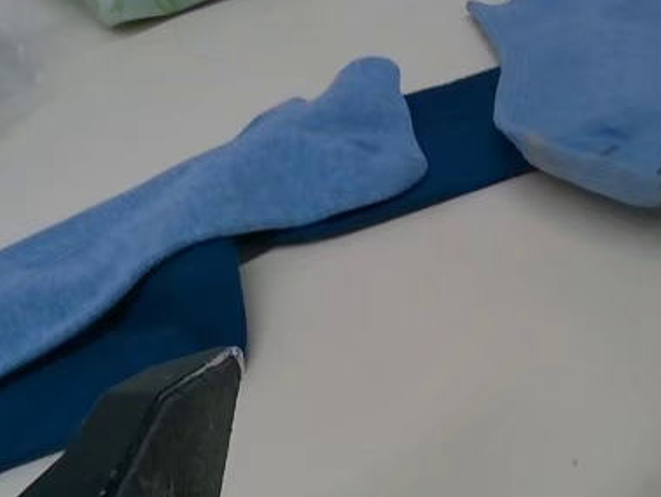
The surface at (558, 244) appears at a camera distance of 218 millimeters.
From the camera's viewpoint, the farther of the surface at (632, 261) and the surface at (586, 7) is the surface at (586, 7).
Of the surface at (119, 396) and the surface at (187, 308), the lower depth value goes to the surface at (119, 396).
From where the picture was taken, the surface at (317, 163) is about 261 millimeters away.
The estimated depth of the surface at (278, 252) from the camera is 246 millimeters.
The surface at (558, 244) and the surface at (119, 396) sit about 170 millimeters from each other.
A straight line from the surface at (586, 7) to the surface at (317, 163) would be 175 millimeters long.
